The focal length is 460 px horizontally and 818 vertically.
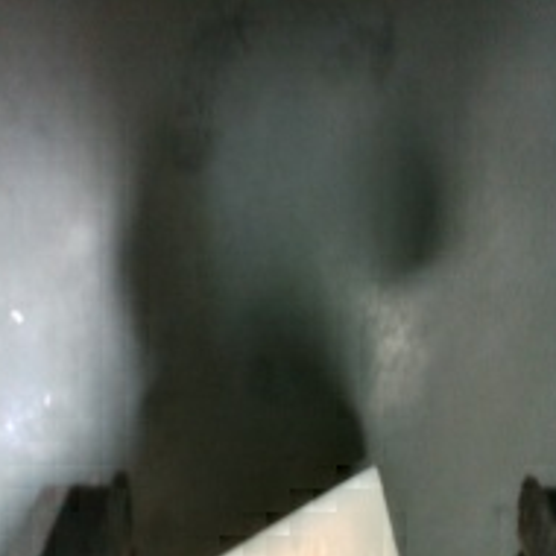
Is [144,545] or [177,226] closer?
[177,226]

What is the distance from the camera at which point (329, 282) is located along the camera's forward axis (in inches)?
3.88

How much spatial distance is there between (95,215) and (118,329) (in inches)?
0.57

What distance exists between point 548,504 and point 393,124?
46mm

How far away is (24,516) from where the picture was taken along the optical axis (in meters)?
0.104

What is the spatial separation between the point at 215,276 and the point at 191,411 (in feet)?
0.064

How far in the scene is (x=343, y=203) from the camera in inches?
3.69

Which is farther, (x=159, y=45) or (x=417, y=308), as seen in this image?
(x=417, y=308)

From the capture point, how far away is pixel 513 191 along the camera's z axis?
98mm

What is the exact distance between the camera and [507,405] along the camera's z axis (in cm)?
11.5

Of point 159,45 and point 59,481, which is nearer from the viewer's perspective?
point 159,45

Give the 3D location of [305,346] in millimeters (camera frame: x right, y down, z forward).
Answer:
(6, 9, 102)

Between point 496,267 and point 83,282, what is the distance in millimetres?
88

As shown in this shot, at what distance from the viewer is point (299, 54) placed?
0.277 feet

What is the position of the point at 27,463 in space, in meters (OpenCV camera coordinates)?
(-0.053, 0.022, 0.101)

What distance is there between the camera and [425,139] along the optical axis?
0.092m

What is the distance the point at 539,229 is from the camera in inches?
4.01

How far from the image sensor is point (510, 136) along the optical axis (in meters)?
0.095

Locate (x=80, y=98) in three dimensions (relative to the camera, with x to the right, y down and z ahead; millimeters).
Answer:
(-34, -18, 82)

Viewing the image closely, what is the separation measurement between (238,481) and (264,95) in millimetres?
53
